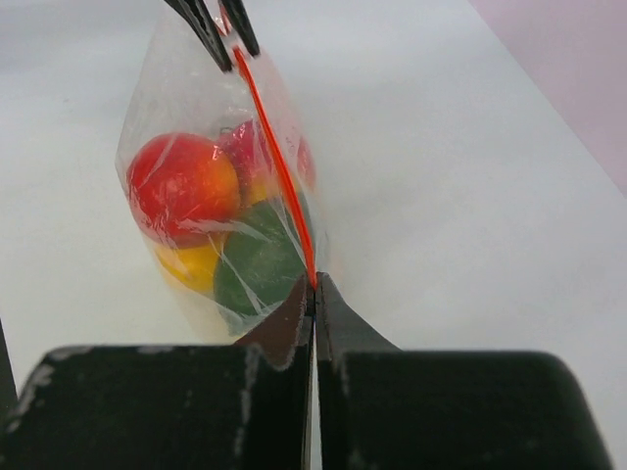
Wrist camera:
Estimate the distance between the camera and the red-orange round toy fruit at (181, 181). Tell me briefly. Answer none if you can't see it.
I'd say 24 centimetres.

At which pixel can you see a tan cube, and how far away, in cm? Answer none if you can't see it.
none

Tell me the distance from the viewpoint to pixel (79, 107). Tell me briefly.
Somewhere near 40 centimetres.

